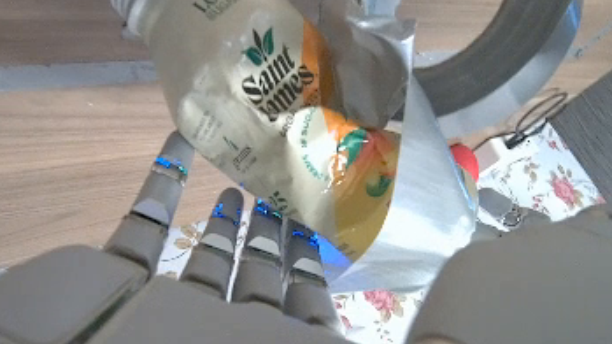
Checking the spot at pixel (x=602, y=51) against the bottle seen at (x=272, y=113), the farther from the camera turns out to be the spot at pixel (x=602, y=51).
The spot at pixel (x=290, y=120) appears at a camera distance of 130 millimeters.
Comparing the spot at pixel (x=11, y=111) with the spot at pixel (x=181, y=64), the object at greater depth is the spot at pixel (x=11, y=111).
The estimated distance from the spot at pixel (x=290, y=120) to the bottle seen at (x=272, y=113) is 6 millimeters.
In camera coordinates, the spot at pixel (x=306, y=7) has a depth of 282 millimeters.
Along the depth axis, the spot at pixel (x=595, y=60) lies beyond the spot at pixel (x=16, y=11) by 439 millimeters.
